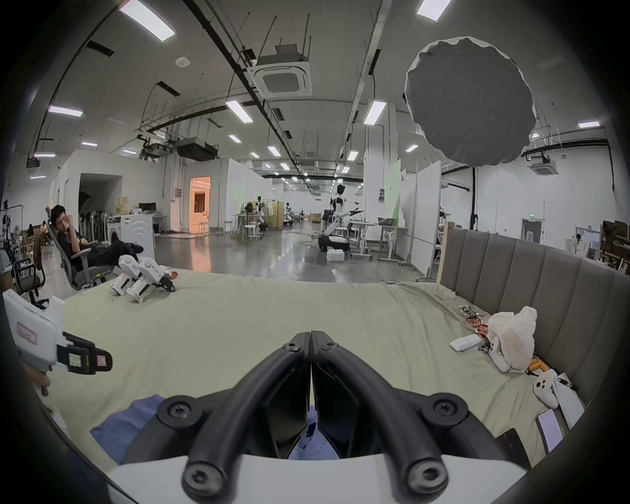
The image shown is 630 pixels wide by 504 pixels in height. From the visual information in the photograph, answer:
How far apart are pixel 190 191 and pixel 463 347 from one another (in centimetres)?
827.2

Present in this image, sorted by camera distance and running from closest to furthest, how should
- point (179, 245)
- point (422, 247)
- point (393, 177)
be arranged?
point (422, 247) → point (393, 177) → point (179, 245)

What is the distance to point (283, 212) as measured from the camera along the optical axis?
7.05 metres

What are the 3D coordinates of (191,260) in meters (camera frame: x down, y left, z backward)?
(0.152, 2.396, -3.099)

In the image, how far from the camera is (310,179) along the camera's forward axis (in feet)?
23.33

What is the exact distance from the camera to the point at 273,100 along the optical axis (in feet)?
15.85

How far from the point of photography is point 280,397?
62 millimetres

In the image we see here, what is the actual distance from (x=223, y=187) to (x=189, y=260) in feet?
13.60

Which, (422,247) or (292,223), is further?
(292,223)

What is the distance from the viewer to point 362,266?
3257mm

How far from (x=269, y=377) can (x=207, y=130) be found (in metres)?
8.10

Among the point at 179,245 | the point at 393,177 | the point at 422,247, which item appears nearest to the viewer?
the point at 422,247

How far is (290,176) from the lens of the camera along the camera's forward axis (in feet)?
22.97

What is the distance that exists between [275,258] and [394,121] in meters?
5.91

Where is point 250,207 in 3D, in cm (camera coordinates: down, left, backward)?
(-151.2, 218.2, -592.1)

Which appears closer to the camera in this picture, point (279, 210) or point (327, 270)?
point (327, 270)

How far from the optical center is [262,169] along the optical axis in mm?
7141

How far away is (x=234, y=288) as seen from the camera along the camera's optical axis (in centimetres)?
83.1

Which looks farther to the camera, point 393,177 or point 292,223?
point 292,223

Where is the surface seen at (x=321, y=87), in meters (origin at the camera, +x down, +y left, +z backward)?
(-4.894, -0.176, -4.113)

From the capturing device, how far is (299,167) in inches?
284.91

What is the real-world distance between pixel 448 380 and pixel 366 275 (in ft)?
8.15

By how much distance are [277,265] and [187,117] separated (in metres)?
5.05
